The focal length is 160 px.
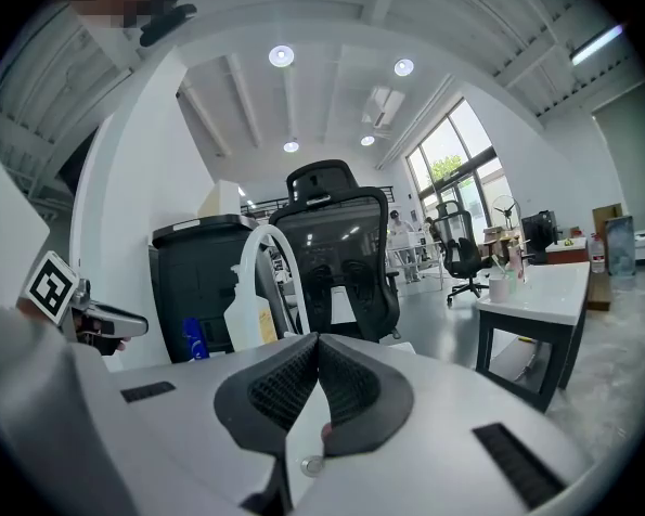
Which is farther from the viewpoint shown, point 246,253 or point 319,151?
point 319,151

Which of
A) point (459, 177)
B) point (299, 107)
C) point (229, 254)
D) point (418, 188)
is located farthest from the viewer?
point (418, 188)

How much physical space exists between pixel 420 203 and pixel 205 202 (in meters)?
6.504

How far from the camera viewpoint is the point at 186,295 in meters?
0.588

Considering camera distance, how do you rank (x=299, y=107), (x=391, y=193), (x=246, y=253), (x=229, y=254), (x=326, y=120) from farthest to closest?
(x=391, y=193)
(x=326, y=120)
(x=299, y=107)
(x=229, y=254)
(x=246, y=253)

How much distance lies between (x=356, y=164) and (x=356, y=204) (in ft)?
21.164

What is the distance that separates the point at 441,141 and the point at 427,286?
16.001ft

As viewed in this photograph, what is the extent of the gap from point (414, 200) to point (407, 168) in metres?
1.316

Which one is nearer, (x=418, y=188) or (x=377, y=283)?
(x=377, y=283)

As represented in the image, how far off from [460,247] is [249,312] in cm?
213.1

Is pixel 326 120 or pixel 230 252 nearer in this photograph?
pixel 230 252

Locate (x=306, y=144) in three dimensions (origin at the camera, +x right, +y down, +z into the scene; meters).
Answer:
(-0.622, -4.451, 5.636)

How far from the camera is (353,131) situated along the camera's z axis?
531.2 cm

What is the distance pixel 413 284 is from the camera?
318.9 cm

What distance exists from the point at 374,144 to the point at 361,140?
0.950 m

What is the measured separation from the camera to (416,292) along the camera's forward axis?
2654 millimetres

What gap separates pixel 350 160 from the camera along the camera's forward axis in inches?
230.97

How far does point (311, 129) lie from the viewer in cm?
519.7

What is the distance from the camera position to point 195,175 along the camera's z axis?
85.37 inches

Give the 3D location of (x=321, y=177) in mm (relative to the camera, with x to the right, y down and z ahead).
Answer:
(-3, -316, 601)

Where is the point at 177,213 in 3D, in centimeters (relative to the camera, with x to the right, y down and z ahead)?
(-195.6, -59.6, 172.5)

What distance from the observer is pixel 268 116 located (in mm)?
4403

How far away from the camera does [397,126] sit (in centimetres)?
455.2
